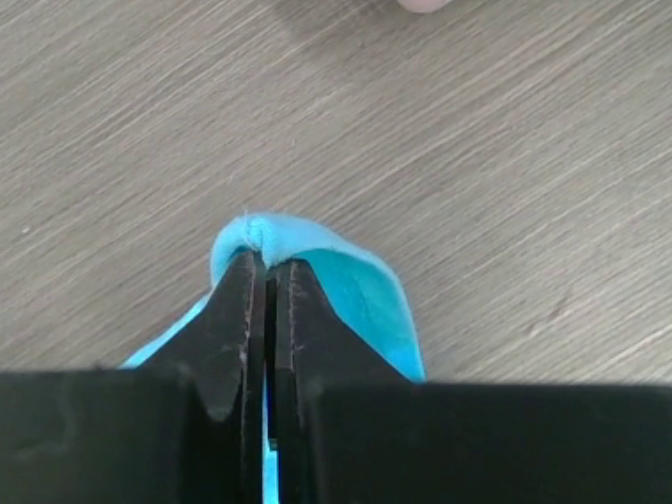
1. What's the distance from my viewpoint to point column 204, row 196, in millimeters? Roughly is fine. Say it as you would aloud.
Three hundred seventy-six millimetres.
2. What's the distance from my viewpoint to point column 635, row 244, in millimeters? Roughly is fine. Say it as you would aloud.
Three hundred forty-two millimetres.
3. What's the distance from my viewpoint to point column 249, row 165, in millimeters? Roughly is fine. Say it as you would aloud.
Three hundred seventy-four millimetres.
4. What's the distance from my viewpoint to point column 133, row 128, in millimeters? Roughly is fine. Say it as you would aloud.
Three hundred eighty-eight millimetres.
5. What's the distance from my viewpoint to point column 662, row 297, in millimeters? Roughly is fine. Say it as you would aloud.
Three hundred thirty-seven millimetres.
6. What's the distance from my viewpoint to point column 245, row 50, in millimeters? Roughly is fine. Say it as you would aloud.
Three hundred eighty-five millimetres.
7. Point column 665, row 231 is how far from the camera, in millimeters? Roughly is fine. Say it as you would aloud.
Three hundred forty-one millimetres.
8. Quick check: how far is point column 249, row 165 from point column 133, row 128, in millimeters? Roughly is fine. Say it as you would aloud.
Seventy-four millimetres.
